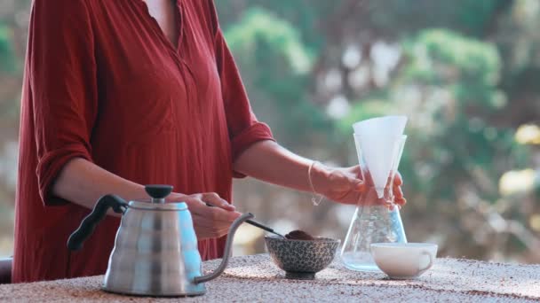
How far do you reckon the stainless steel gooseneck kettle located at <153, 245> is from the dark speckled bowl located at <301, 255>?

31 cm

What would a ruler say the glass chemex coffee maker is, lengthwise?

25 cm

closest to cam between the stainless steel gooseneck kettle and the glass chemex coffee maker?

the stainless steel gooseneck kettle

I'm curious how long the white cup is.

10 cm

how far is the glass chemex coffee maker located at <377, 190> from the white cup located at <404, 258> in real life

15 cm

